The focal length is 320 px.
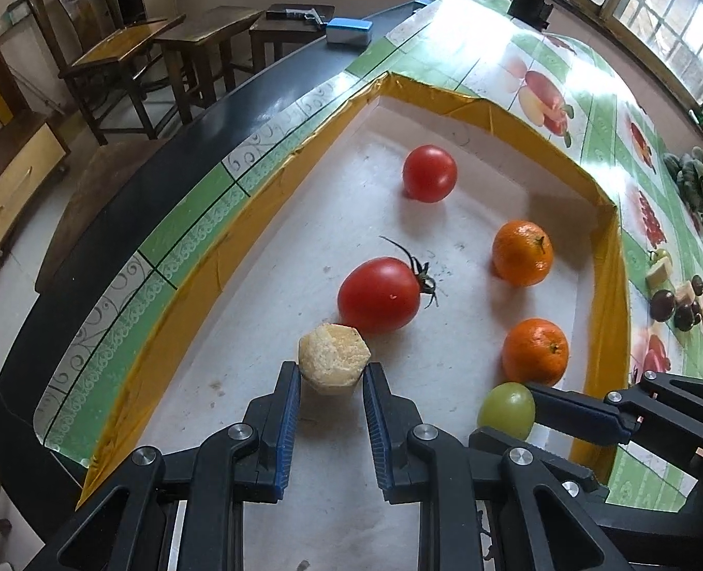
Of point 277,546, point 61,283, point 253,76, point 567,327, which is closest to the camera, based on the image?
point 277,546

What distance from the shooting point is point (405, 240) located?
165 millimetres

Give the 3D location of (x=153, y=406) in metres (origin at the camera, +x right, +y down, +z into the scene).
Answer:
(-0.077, 0.047, 0.101)

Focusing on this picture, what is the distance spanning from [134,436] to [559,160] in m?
0.27

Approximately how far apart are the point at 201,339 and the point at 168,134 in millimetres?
1415

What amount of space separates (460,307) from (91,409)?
0.18 meters

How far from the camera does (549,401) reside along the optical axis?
0.11 metres

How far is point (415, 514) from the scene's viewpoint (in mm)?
116

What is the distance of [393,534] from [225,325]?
123mm

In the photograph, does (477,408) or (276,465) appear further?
(477,408)

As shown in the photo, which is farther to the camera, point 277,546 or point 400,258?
point 400,258

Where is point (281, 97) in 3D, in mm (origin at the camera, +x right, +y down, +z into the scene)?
(-49, -140, 203)

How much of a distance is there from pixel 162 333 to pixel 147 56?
4.525ft

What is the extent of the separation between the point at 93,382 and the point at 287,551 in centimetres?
11.1

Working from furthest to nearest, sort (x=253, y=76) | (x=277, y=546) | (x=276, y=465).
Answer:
(x=253, y=76)
(x=277, y=546)
(x=276, y=465)

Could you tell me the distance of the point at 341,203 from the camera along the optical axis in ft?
0.54

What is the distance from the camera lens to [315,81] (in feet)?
0.71

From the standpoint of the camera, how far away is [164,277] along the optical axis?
12.2 centimetres

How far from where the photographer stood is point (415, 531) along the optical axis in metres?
0.11

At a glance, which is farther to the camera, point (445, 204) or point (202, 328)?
point (445, 204)

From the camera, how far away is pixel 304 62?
22.6 centimetres

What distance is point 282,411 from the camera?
8.7 cm

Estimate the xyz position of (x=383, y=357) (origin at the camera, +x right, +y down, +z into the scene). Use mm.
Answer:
(15, 32, 141)
